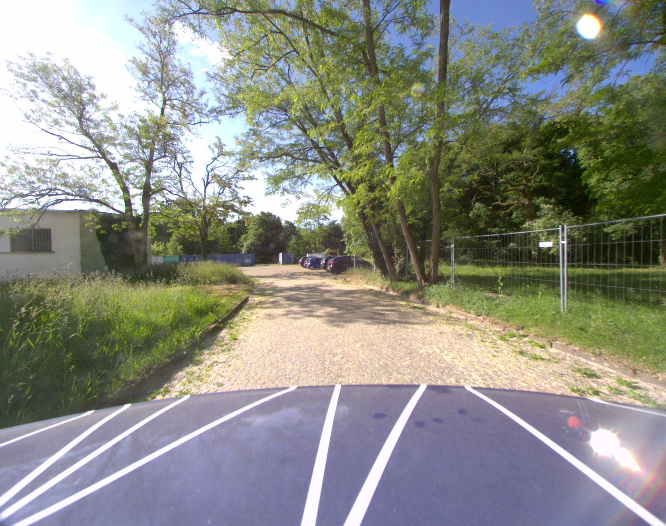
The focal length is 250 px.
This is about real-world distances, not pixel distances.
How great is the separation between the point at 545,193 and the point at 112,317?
38.0 metres

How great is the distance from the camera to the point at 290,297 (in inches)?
443

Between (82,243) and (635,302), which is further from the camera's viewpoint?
(82,243)

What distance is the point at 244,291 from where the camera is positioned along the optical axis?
44.7 feet

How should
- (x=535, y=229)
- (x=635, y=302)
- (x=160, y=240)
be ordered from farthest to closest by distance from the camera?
(x=160, y=240), (x=535, y=229), (x=635, y=302)

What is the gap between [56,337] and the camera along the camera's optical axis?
10.8 ft

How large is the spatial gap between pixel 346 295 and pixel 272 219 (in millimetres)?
59141

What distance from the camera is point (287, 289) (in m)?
14.1

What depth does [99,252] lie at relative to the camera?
17064 millimetres

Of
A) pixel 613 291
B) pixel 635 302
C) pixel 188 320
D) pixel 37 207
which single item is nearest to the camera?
pixel 188 320

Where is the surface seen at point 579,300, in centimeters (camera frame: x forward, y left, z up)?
(715, -715, -107)

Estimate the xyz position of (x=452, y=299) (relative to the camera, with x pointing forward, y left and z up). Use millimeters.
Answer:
(7098, -3404, -1022)

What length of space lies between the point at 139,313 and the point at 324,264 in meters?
21.2

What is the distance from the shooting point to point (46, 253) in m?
14.9

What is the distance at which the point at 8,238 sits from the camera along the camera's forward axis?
12932mm

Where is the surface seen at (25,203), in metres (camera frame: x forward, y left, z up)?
(12.41, 14.75, 2.87)

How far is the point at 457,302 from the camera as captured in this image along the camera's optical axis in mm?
6971

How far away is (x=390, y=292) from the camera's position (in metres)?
11.0

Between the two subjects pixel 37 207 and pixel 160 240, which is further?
pixel 160 240

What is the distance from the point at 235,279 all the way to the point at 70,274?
9197mm

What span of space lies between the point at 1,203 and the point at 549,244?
3306 centimetres

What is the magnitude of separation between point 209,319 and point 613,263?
29059 millimetres

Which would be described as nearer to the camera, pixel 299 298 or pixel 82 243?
pixel 299 298
